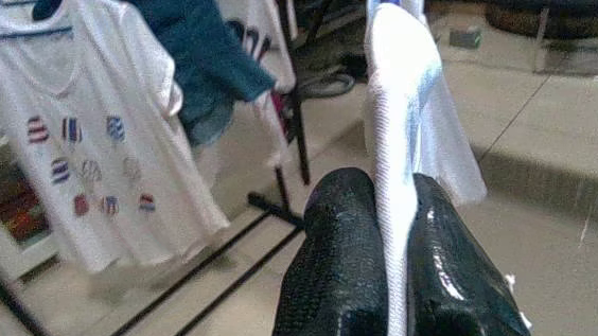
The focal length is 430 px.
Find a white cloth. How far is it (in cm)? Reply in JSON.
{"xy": [90, 99], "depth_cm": 78.3}
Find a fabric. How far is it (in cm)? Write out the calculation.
Position in the image: (347, 266)
Edge pixels: (284, 283), (386, 300)
Apparent span = √((386 - 284)² + (300 - 283)²) = 103 px
Real span ≈ 1.6 cm
Depth = focal length · real span / apparent span = 430 · 1.6 / 103 = 6.7 cm
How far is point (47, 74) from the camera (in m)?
0.76
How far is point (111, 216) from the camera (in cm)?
90.9
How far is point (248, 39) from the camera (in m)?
0.96
